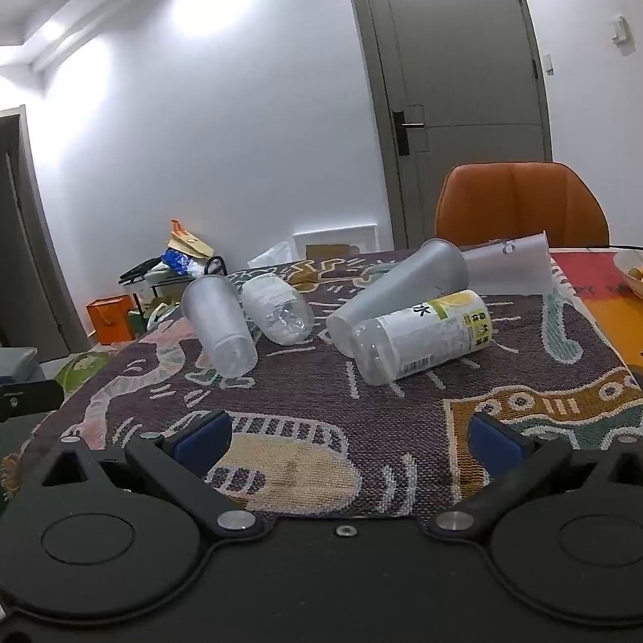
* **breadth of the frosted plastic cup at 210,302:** 6.0 cm
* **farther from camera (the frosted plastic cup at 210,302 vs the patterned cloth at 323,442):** the frosted plastic cup
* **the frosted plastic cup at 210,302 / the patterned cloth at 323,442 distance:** 24.2 cm
